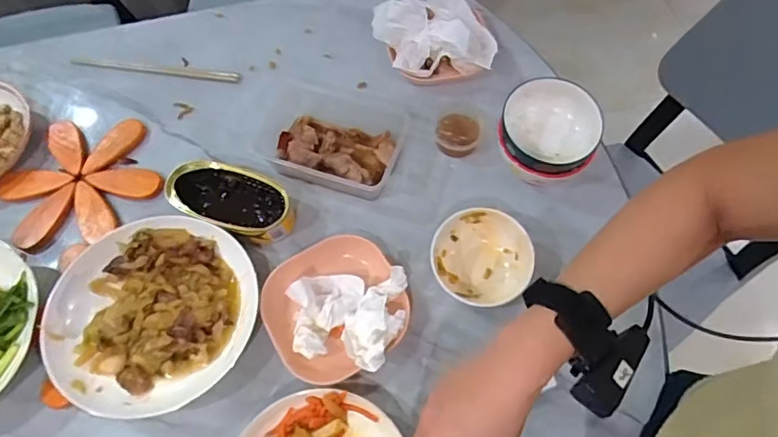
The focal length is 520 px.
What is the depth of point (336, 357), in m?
0.531
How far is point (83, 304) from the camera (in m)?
0.524
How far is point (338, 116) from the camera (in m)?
0.645
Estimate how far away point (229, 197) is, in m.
0.588
